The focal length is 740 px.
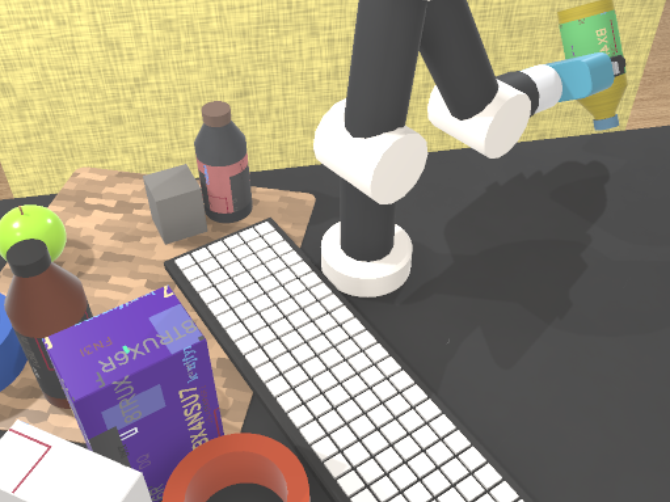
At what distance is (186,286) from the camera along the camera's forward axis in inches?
29.62

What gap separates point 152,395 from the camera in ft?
1.692

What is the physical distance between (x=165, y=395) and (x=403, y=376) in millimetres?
230

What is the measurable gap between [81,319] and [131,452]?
130mm

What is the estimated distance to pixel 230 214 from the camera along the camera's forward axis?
0.835m

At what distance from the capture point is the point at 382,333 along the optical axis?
727 millimetres

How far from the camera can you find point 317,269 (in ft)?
2.525

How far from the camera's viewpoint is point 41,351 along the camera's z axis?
60.8 centimetres

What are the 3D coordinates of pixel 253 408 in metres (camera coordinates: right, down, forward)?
(-0.073, 0.141, 0.664)

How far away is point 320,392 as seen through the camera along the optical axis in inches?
25.88

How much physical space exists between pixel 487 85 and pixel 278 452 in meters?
0.390

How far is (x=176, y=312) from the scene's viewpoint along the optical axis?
1.742 ft

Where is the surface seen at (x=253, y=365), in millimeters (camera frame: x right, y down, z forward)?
(-74, 104, 676)

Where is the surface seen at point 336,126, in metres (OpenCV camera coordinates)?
(0.001, -0.113, 0.670)

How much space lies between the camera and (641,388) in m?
0.678
